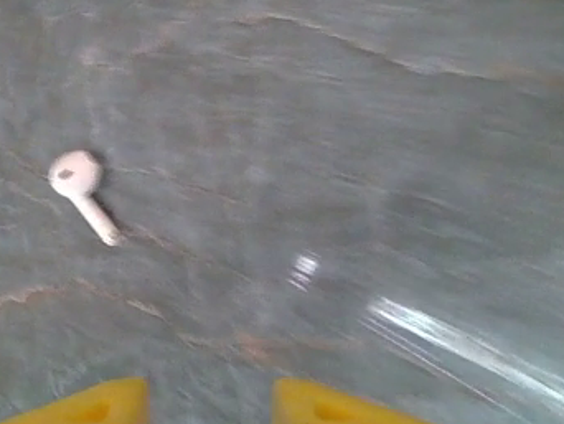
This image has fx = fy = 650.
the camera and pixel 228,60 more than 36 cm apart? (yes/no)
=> No.
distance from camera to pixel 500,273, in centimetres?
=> 16.2 cm.
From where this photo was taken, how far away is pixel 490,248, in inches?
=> 6.3 in.
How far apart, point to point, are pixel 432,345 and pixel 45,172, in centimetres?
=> 14.4 cm.
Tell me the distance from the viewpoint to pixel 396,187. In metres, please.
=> 0.167 m.
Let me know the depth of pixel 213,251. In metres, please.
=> 0.200 m.
